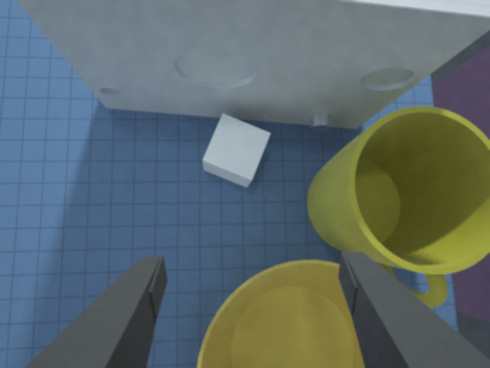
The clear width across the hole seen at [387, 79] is 3.1 centimetres.
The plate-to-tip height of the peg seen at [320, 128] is 1.0 centimetres.
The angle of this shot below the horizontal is 80°.
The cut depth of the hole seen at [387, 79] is 0.3 centimetres.
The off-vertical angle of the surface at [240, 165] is 90°.
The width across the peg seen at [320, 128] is 1.7 centimetres.
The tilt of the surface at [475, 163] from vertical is 2°.
